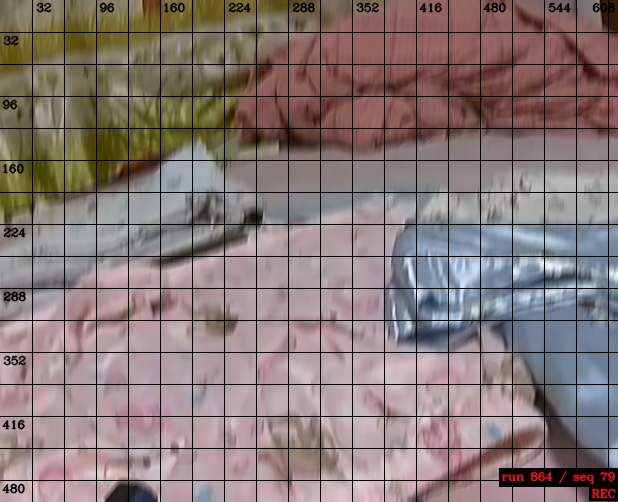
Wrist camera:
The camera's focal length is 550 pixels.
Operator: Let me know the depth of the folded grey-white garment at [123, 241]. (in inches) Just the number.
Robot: 20.3
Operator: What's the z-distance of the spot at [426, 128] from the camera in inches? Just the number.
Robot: 41.0
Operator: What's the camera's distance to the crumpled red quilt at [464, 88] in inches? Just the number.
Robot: 41.1
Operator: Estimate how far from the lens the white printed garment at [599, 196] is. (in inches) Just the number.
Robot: 20.1
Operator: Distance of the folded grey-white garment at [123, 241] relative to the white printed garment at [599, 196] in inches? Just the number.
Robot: 18.8
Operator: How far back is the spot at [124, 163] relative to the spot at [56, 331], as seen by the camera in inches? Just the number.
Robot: 35.8
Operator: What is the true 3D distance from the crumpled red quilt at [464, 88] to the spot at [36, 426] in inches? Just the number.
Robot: 39.0
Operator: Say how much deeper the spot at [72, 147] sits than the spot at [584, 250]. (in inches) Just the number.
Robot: 33.9
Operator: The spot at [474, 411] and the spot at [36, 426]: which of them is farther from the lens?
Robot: spot at [36, 426]
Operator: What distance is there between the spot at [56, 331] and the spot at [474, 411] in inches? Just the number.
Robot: 12.2
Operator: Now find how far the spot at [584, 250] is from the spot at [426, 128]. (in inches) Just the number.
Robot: 30.4
